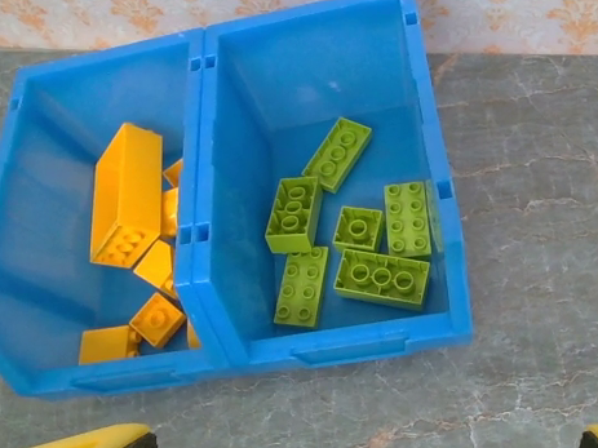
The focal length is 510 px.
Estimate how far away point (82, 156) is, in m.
0.429
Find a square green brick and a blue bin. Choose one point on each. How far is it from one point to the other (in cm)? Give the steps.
Square green brick: pixel (360, 224), depth ≈ 38.2 cm
Blue bin: pixel (295, 69), depth ≈ 39.4 cm
Offset across the image ≈ 13.3 cm
Depth offset = 39.4 - 38.2 = 1.2 cm
Straight-line distance = √(offset across the image² + depth offset²) = √(13.3² + 1.2²) = 13.4 cm
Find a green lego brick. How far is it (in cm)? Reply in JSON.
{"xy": [349, 136], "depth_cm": 42.7}
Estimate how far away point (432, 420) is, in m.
0.339
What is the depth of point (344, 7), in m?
0.351
